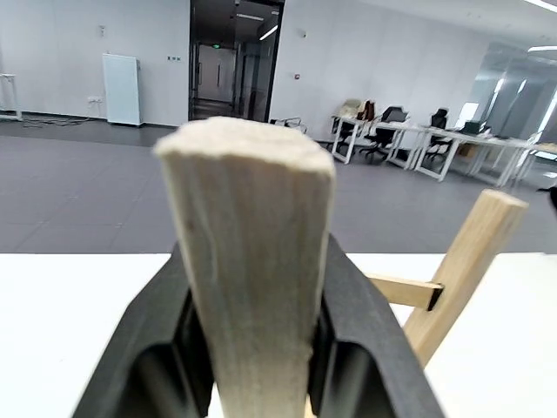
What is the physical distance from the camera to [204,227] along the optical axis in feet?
0.178

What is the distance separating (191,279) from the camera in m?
0.058

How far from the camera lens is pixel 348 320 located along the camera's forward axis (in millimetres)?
58

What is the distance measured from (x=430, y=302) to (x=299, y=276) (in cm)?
16.8

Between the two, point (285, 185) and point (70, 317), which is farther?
point (70, 317)

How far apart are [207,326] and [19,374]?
1.129ft

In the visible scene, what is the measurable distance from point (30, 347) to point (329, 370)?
38.6 cm

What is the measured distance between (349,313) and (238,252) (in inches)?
1.11

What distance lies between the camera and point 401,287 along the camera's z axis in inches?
7.28

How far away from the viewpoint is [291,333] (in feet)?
0.203

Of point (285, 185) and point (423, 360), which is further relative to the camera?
point (423, 360)

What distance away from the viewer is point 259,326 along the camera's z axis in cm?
6.1

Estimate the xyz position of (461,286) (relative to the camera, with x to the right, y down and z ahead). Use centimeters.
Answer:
(11.7, 4.1, 16.7)

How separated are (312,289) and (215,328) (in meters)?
0.025

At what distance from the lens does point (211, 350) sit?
0.065 m

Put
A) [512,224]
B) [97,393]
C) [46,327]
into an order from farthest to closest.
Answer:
1. [46,327]
2. [512,224]
3. [97,393]

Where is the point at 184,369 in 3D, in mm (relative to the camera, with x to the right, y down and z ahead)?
(-20, 33, 58)

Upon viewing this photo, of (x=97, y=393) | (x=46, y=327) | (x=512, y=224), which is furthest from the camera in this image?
(x=46, y=327)

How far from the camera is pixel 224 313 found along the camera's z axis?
60mm

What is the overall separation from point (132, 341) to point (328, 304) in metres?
0.042

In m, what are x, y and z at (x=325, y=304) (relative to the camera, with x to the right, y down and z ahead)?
(0.011, 0.019, 0.061)

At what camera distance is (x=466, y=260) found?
16.3 cm

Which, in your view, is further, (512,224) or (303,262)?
(512,224)
